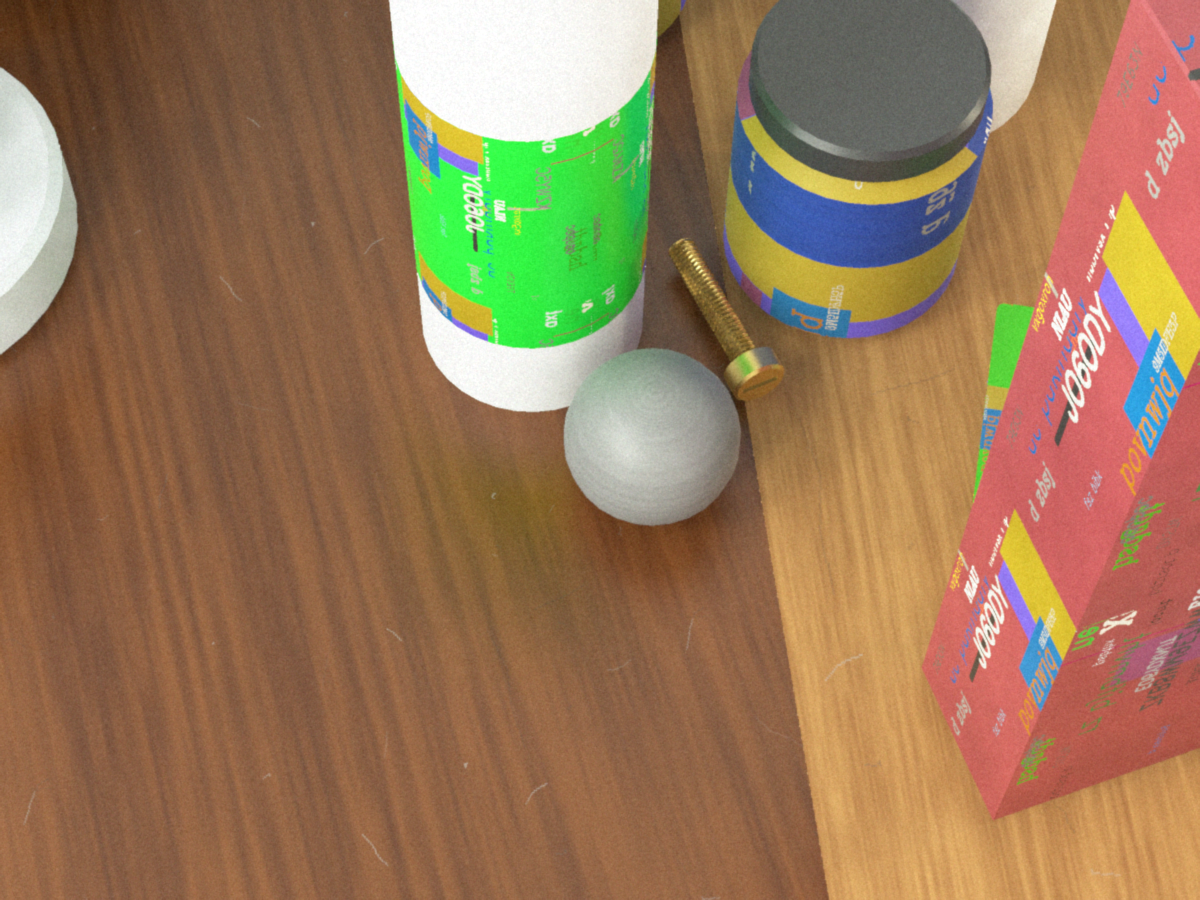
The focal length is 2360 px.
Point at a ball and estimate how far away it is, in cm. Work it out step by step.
Position in the image: (652, 437)
Opposite edges: (564, 428), (739, 445)
Apparent size = sqrt((739 - 564)^2 + (445 - 428)^2) = 176 px
True size ≈ 5.6 cm
Depth = focal length * true size / apparent size = 2360 * 5.6 / 176 = 75.1 cm
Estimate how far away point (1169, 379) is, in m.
0.502
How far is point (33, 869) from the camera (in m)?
0.712
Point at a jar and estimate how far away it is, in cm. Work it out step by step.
Position in the image: (855, 160)
Opposite edges: (731, 153), (977, 177)
Apparent size = sqrt((977 - 731)^2 + (177 - 153)^2) = 247 px
True size ≈ 7.9 cm
Depth = focal length * true size / apparent size = 2360 * 7.9 / 247 = 75.5 cm
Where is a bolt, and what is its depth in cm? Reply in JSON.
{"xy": [745, 359], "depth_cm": 78.1}
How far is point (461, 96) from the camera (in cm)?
65.1
